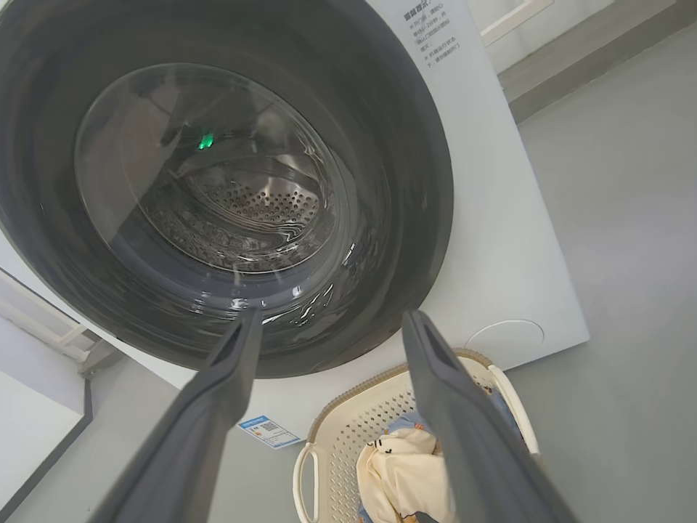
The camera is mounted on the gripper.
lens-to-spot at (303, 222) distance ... 441 millimetres
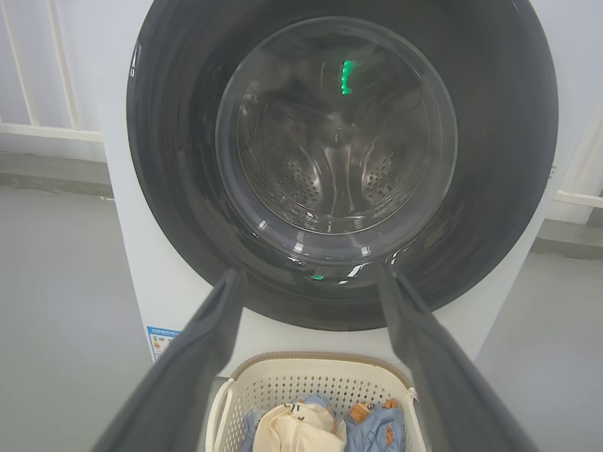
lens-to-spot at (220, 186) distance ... 429 millimetres
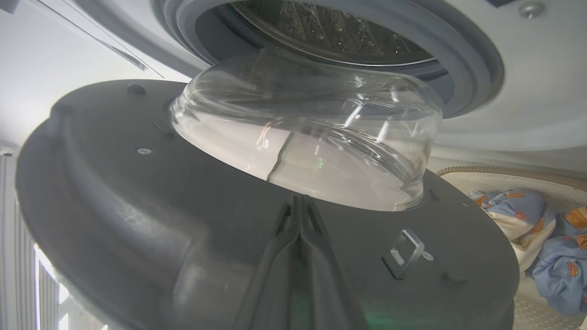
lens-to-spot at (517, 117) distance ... 246 millimetres
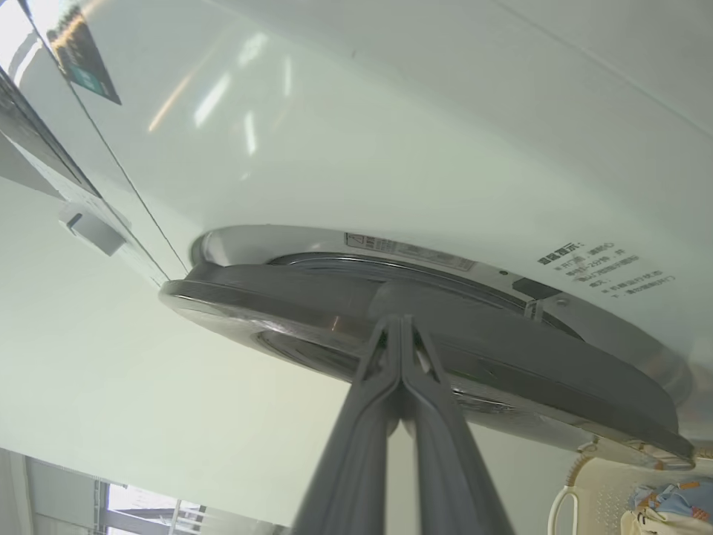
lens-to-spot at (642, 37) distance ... 75 millimetres
